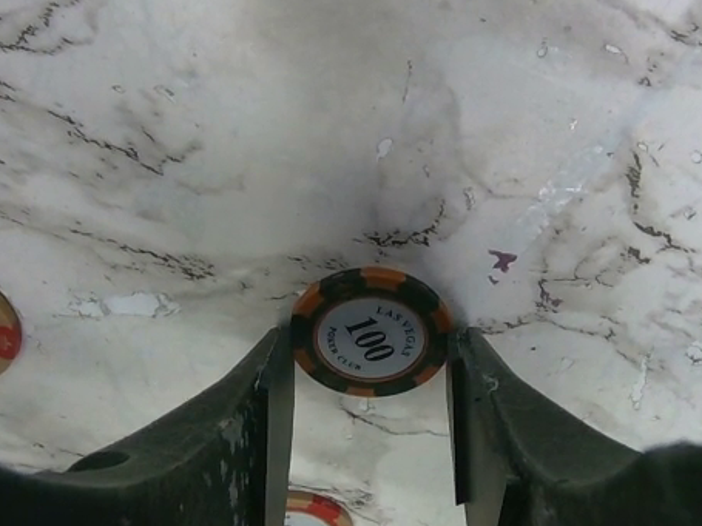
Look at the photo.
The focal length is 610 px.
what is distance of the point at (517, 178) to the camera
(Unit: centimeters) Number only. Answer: 12.4
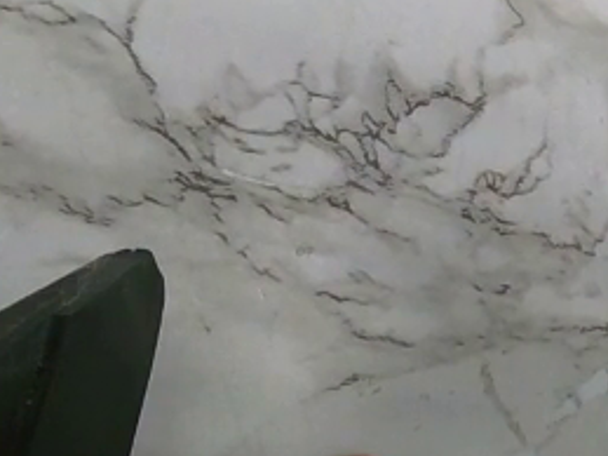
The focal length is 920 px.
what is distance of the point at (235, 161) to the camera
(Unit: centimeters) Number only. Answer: 21.8
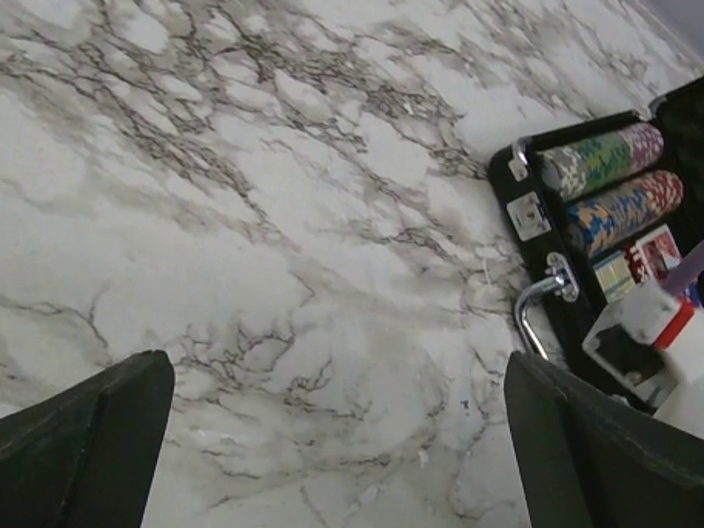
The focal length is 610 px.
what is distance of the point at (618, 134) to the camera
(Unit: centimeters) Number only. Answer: 47.7
